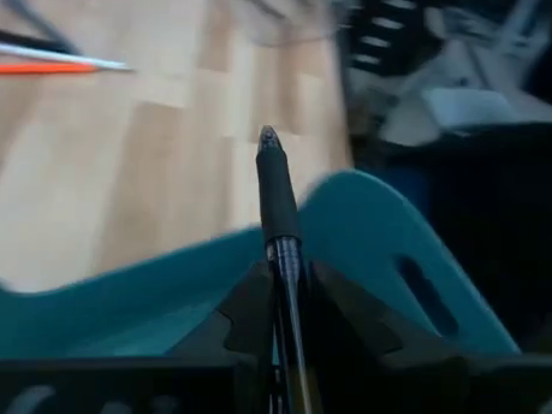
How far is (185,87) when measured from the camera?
423mm

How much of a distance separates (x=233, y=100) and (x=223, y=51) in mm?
85

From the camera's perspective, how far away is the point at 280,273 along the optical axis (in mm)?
99

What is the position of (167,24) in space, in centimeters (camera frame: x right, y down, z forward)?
(-13.3, -22.3, 46.9)

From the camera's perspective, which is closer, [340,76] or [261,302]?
[261,302]

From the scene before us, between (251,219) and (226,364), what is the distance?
32.4 centimetres

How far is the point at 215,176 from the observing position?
14.62 inches

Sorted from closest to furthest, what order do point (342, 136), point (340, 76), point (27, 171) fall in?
point (27, 171) → point (342, 136) → point (340, 76)

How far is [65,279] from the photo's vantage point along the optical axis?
275 millimetres

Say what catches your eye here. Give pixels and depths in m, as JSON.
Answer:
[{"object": "black pen", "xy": [279, 200], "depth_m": 0.115}]

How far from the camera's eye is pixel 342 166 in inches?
17.22

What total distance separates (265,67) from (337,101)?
10.0 centimetres

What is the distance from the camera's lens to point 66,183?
1.034 feet

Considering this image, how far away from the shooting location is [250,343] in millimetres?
62

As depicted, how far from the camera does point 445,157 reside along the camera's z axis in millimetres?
739

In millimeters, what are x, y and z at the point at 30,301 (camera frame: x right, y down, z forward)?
(-125, 48, 189)

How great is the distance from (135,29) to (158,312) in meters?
0.34

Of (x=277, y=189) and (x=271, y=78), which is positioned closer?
(x=277, y=189)
